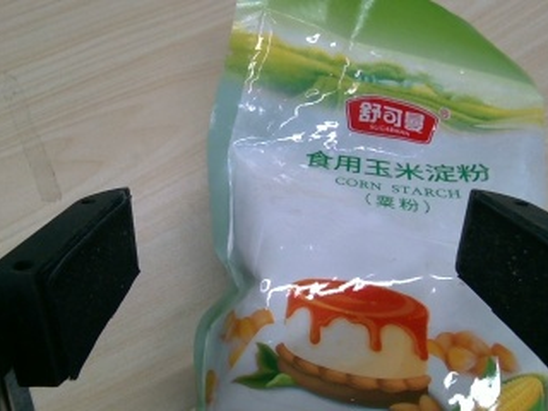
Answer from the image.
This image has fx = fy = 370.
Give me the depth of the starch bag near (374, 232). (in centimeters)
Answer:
About 12.9 cm.
